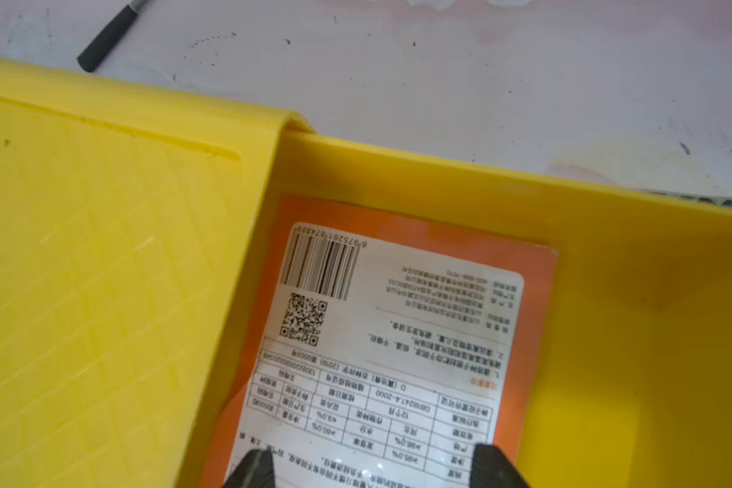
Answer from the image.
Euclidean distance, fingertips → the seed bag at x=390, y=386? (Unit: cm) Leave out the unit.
5.0

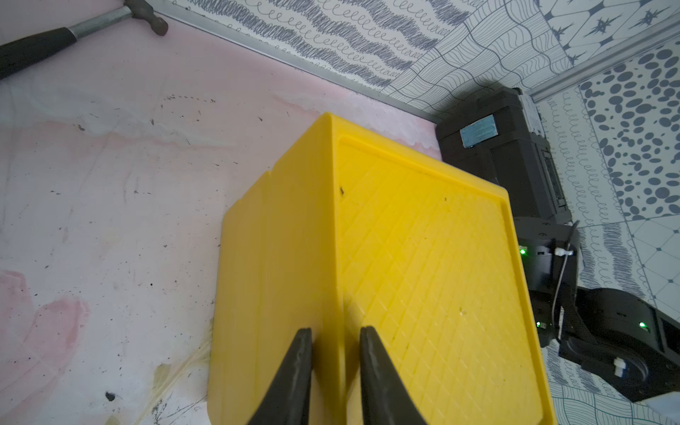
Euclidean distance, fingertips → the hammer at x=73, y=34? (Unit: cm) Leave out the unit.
36.2

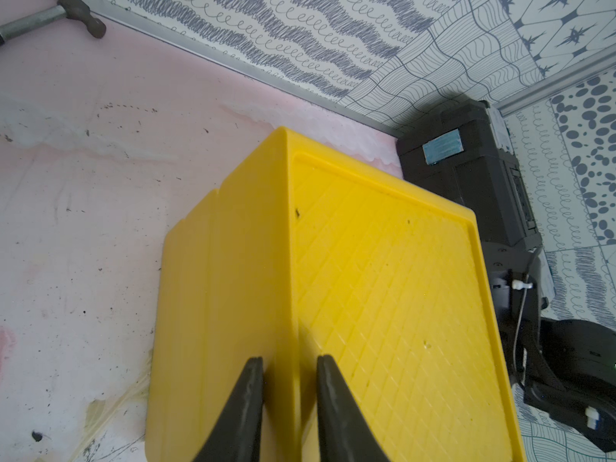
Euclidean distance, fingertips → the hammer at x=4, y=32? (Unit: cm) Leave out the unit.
36.3

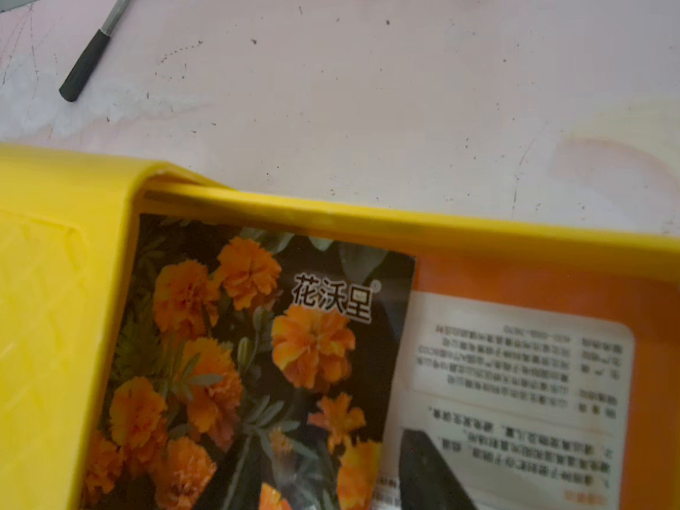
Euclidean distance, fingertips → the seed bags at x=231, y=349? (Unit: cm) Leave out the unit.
4.6

